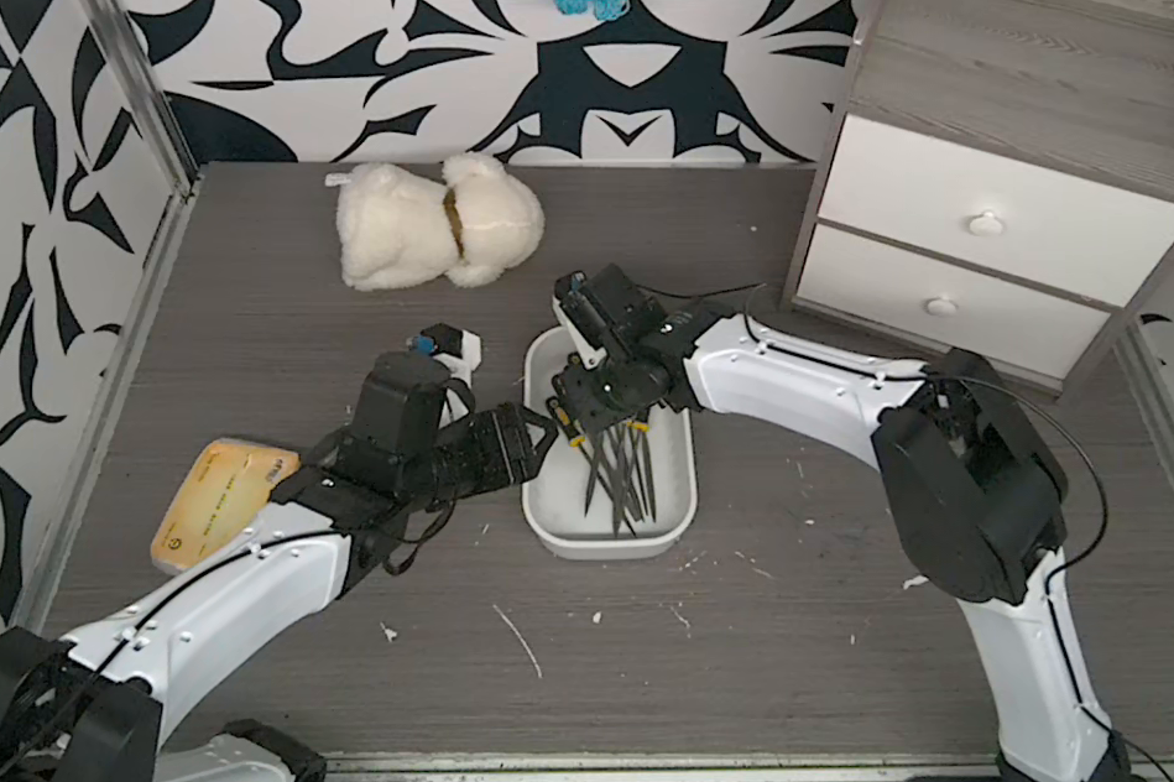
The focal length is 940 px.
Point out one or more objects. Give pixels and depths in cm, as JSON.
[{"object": "grey white drawer cabinet", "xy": [1033, 118], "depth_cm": 83.2}, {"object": "white plush toy animal", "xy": [397, 228], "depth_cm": 101.0}]
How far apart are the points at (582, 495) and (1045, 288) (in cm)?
49.3
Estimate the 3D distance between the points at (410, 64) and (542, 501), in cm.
55.2
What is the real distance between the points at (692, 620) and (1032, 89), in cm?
57.8
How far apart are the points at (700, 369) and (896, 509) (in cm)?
17.1
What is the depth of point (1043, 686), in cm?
60.2
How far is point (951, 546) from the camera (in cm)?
54.5
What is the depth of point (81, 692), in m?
0.446
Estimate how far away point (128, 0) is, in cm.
105.9
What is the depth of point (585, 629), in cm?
86.0
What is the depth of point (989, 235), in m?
0.858
